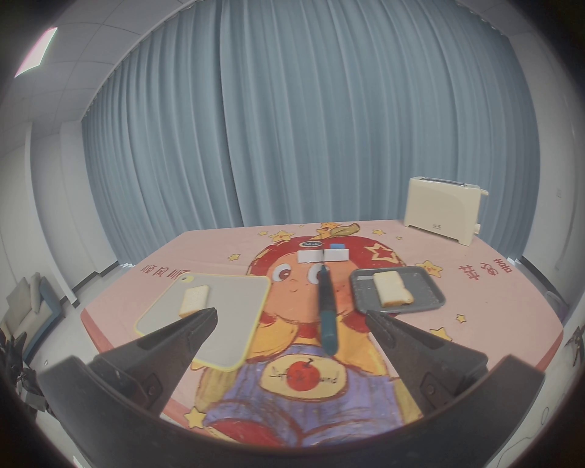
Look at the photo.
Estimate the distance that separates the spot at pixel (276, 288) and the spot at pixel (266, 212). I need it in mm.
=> About 878 millimeters.
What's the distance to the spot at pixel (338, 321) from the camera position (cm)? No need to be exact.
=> About 21 centimeters.
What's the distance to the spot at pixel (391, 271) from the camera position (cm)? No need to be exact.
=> About 27 centimeters.
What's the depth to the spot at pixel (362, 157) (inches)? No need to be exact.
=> About 35 inches.
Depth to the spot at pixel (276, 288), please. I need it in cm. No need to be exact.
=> About 30 centimeters.
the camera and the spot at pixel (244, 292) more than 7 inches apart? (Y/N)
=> Y.
